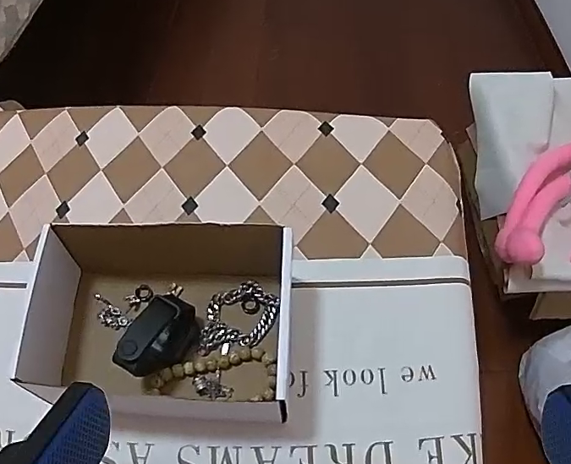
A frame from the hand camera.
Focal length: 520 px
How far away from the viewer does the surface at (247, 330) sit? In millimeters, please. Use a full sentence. The distance from the camera to the surface at (247, 330) is 387 millimeters.
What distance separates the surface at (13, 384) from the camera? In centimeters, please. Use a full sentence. From the lens, the surface at (13, 384) is about 36.4 centimeters away.
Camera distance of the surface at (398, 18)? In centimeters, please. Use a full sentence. The surface at (398, 18) lies at roughly 132.1 centimeters from the camera.
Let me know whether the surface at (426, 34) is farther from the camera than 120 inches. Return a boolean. false
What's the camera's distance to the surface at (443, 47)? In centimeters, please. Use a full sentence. The surface at (443, 47) lies at roughly 125.8 centimeters from the camera.
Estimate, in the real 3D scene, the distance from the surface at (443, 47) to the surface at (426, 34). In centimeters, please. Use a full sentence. The surface at (443, 47) and the surface at (426, 34) sit about 6.6 centimeters from each other.
